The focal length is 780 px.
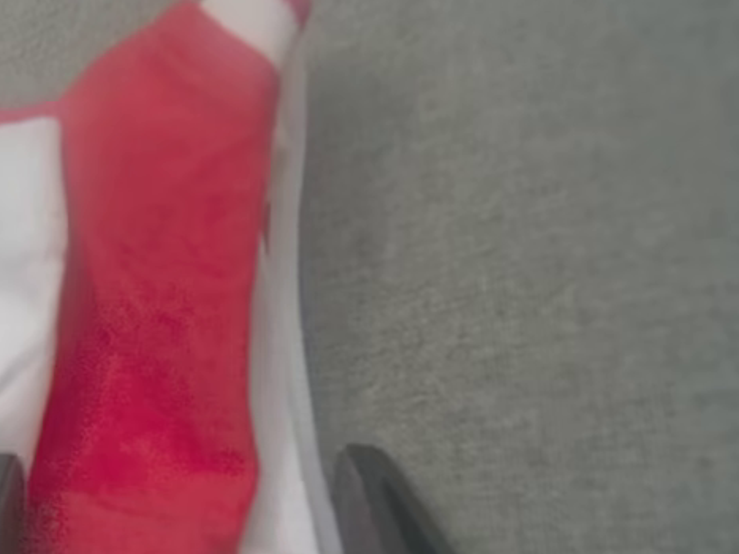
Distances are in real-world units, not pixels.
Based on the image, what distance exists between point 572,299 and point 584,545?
0.090ft

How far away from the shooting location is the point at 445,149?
0.113 m

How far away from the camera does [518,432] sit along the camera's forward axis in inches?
3.63

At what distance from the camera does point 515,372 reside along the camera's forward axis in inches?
3.76

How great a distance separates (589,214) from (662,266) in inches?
0.41

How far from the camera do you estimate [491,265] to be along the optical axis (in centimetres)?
10.3

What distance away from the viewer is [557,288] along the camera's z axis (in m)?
0.099

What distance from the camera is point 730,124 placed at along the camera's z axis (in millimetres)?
101

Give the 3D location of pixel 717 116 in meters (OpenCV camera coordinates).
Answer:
(0.038, -0.018, 0.102)

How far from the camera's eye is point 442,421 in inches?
3.75

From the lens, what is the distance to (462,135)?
0.113 meters

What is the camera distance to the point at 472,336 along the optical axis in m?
0.099

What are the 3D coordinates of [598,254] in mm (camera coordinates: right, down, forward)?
(25, -2, 99)

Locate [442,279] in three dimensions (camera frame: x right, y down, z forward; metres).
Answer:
(0.008, 0.000, 0.104)

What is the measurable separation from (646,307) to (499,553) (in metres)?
0.031

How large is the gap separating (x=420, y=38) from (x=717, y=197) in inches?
1.91

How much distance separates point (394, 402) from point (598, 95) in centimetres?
4.6
